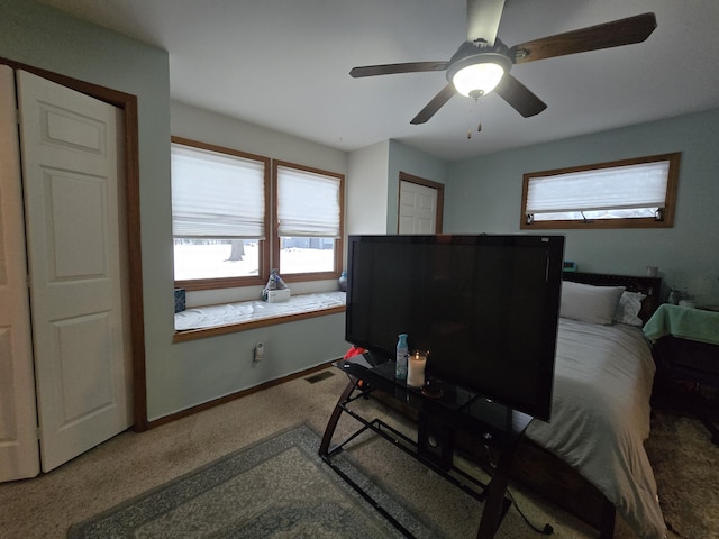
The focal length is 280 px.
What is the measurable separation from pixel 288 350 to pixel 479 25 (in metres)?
2.67

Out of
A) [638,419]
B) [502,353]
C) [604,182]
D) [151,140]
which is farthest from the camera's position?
[604,182]

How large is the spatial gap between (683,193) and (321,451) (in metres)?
3.77

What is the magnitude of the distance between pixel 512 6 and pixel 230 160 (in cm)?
257

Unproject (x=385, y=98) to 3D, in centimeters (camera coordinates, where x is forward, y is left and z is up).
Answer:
(239, -22, 144)

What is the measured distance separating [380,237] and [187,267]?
214 cm

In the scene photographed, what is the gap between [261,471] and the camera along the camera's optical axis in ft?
5.38

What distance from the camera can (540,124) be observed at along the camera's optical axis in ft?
9.24

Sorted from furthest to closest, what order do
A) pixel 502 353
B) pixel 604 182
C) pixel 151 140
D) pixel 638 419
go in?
pixel 604 182 > pixel 151 140 > pixel 638 419 > pixel 502 353

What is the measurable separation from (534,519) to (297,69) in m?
3.03

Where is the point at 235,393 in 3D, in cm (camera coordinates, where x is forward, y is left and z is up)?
(239, 105, -105)

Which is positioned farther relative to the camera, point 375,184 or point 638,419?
point 375,184

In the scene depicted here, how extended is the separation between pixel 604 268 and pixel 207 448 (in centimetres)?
398

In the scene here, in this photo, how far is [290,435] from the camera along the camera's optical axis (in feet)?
6.40

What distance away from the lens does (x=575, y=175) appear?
3176 mm

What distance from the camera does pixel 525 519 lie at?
1.39m

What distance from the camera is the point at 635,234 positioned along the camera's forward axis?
112 inches

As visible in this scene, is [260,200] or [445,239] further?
[260,200]

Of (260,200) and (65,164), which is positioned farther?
(260,200)

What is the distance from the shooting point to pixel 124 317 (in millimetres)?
1875

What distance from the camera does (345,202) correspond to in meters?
3.91

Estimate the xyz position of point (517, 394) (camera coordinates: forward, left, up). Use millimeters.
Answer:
(1155, -642, -510)

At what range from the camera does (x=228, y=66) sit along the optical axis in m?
2.03
